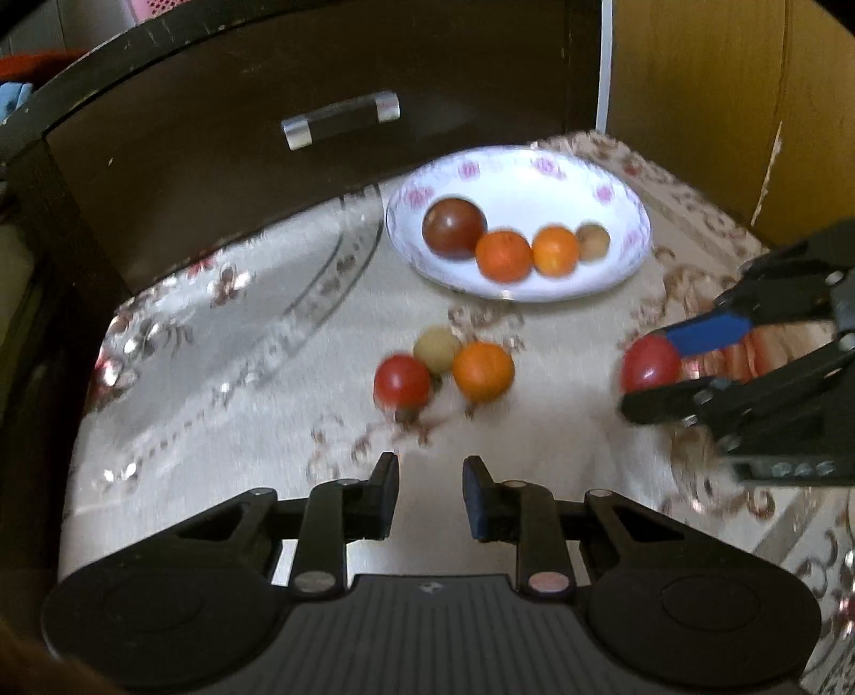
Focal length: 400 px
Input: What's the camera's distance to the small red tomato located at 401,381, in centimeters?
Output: 18.2 centimeters
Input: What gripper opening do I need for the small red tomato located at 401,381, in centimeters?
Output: 2.7 centimeters
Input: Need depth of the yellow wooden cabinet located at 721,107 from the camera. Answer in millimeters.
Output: 465 millimeters
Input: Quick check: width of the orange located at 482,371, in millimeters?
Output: 30 millimeters
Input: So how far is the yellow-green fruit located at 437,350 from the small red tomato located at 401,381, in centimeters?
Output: 2.9 centimeters
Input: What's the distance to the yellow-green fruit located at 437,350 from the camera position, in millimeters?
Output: 201 millimeters
